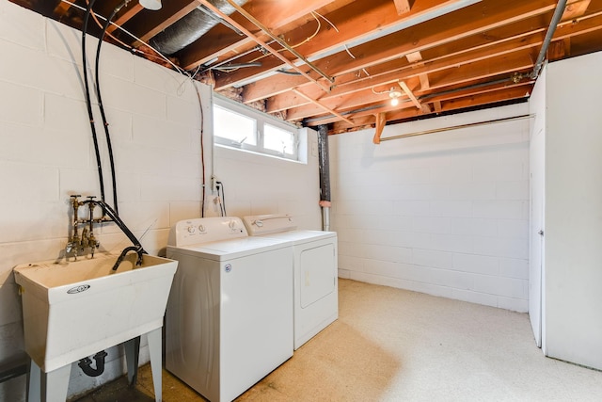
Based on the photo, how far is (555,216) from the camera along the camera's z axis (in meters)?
1.92

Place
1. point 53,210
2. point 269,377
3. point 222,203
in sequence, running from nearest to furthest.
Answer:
point 53,210
point 269,377
point 222,203

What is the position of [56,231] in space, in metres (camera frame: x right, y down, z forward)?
(-1.32, 0.16, 1.50)

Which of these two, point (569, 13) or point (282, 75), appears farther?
point (282, 75)

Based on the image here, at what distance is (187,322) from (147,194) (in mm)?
891

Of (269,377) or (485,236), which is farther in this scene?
(485,236)

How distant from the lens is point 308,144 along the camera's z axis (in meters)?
3.69

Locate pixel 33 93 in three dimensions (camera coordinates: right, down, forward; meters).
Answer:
(-1.39, -0.56, 1.43)

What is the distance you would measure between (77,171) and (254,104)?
182cm

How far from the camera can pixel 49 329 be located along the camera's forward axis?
3.50 ft

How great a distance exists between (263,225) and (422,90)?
1960 millimetres

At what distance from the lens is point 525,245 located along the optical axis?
2.72 m

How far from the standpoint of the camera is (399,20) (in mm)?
1557

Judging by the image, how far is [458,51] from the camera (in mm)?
1954

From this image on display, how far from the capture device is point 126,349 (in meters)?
1.64

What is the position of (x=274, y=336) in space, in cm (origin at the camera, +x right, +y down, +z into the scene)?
(-18, 91, 185)

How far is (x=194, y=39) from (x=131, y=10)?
0.35 m

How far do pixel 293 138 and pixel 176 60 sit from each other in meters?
1.75

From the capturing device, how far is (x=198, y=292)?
165 centimetres

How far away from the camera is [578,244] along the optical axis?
73.0 inches

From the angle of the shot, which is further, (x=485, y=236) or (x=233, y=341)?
(x=485, y=236)

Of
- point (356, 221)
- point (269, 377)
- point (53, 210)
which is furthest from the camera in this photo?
point (356, 221)

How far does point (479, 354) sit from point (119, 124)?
9.71ft
